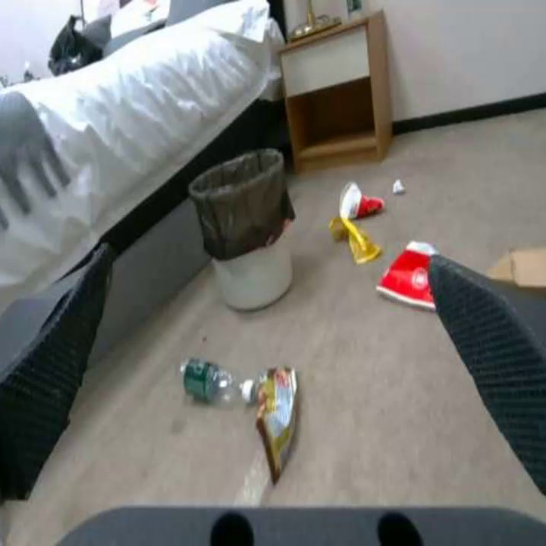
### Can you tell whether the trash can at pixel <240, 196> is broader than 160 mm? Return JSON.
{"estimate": true}

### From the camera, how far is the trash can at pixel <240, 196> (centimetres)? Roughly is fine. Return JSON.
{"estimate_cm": 84}

